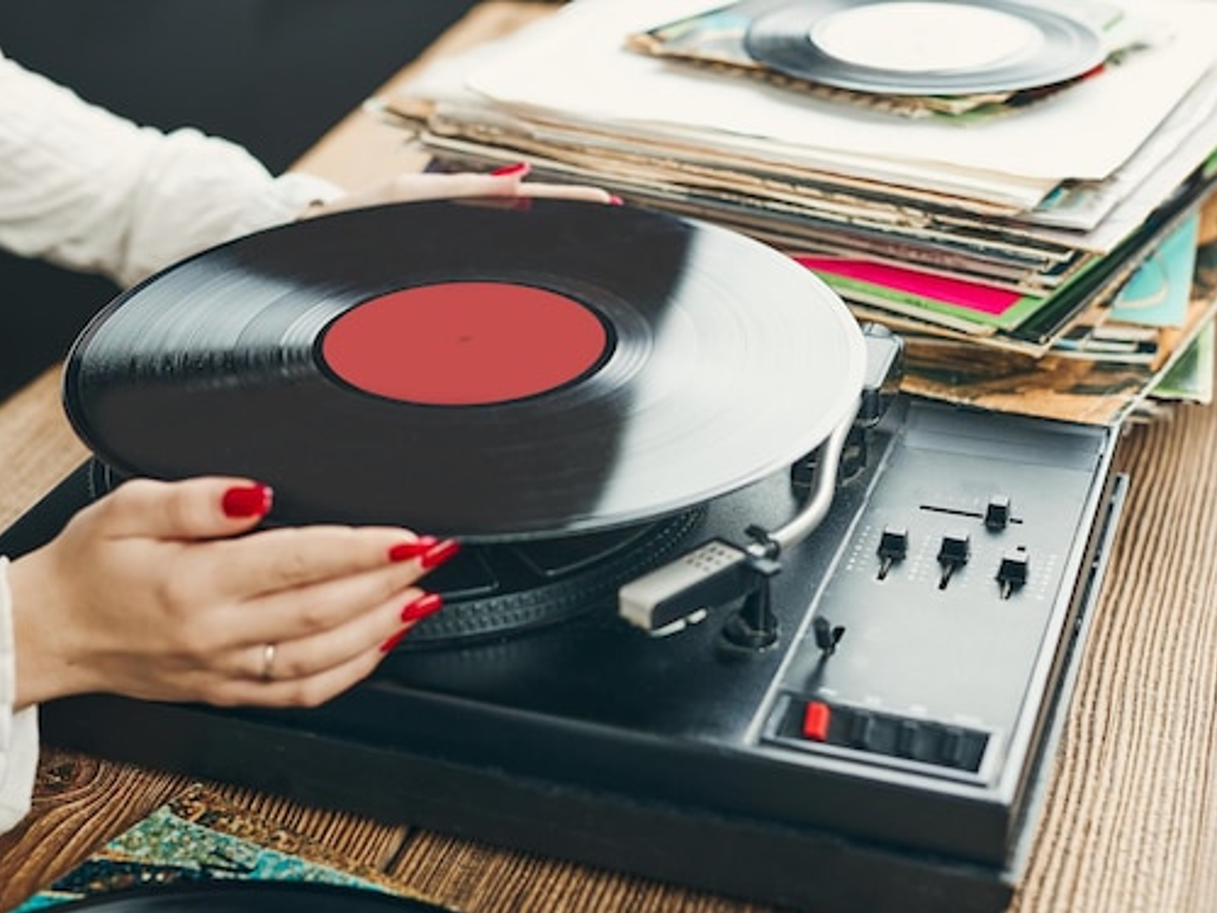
The distance from the turntable control panel @ <943, 602> to the black vinyl record on table @ <473, 368> is 198 mm.
In camera coordinates, the black vinyl record on table @ <473, 368> has a depth of 990 mm.
The turntable control panel appears at a camera distance of 948 mm.
The spot at pixel <154, 437> lies at a distance from the spot at pixel <607, 468> of about 169 mm.
Looking through the camera, the spot at pixel <422, 461> is about 920 mm away.
